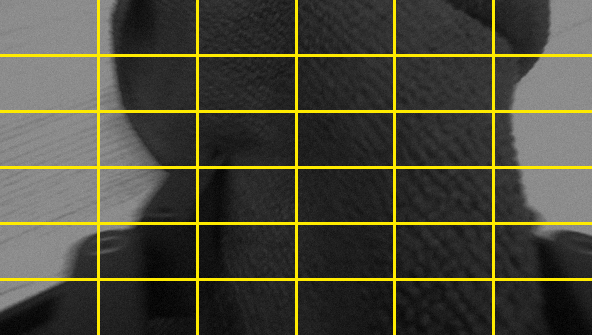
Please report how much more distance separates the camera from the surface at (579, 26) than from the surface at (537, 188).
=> 2.4 centimeters
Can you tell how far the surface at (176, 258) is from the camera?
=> 6.6 centimeters
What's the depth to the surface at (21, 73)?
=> 12.9 centimeters
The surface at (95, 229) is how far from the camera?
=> 11.0 centimeters
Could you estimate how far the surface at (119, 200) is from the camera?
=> 11.3 centimeters
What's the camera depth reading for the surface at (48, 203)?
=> 11.2 centimeters
